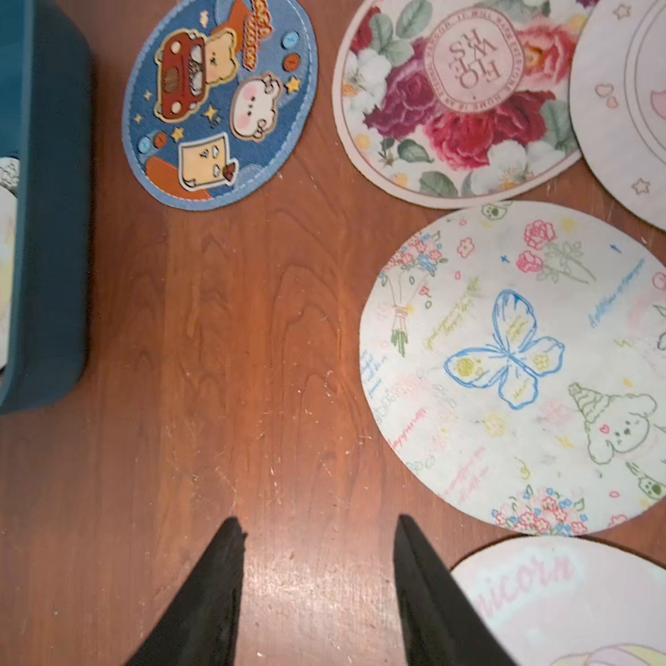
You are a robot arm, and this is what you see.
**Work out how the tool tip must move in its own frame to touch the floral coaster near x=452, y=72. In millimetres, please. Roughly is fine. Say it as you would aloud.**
Right eighty-one millimetres, up one hundred seventeen millimetres, forward two hundred twenty-one millimetres

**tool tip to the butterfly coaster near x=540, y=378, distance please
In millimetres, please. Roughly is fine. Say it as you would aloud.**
One hundred seventy millimetres

